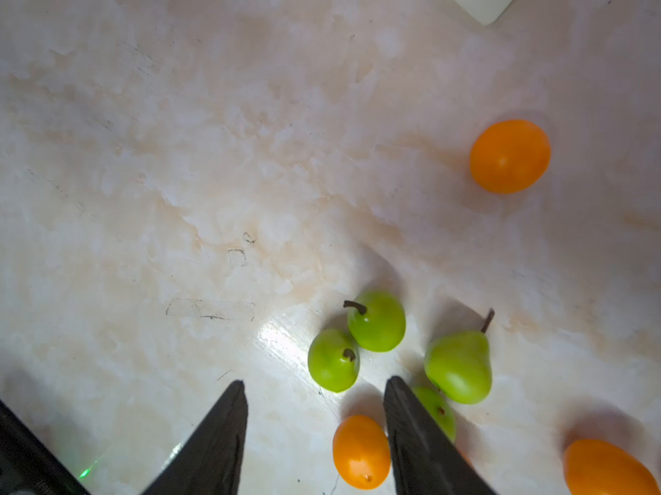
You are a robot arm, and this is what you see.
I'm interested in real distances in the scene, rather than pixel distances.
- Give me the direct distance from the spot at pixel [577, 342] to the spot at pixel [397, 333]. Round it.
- 10 cm
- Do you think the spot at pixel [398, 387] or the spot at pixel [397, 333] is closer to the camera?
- the spot at pixel [398, 387]
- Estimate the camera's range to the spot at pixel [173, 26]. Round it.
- 18 cm
